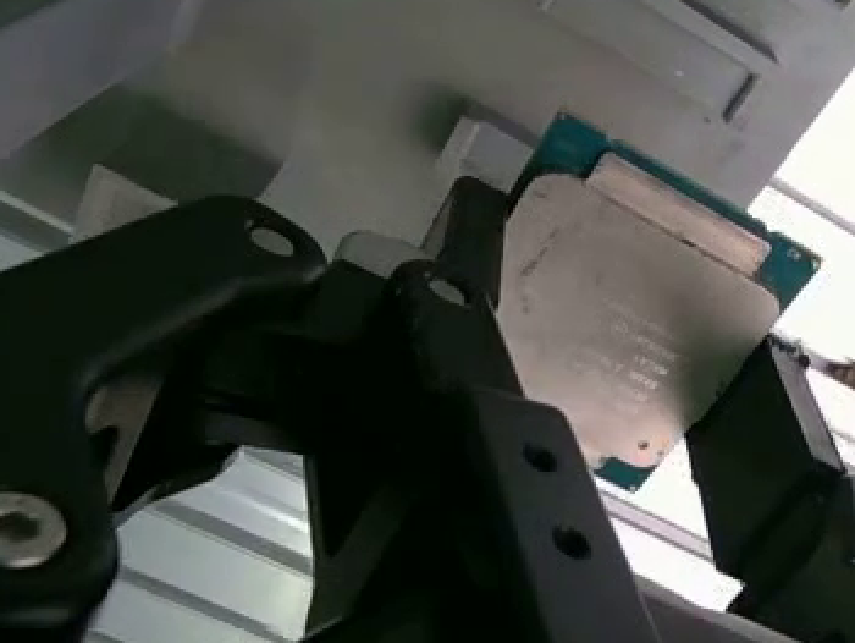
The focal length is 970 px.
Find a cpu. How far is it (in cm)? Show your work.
Location: (643, 319)
Edge pixels: (508, 206), (730, 382)
Size in the image = sqrt((730 - 508)^2 + (382 - 206)^2) = 283 px
Real size: about 4.5 cm
Distance from the camera = focal length * real size / size in the image = 970 * 4.5 / 283 = 15.4 cm
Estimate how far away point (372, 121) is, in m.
0.241
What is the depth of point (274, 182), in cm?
25.1
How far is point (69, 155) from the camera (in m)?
0.251
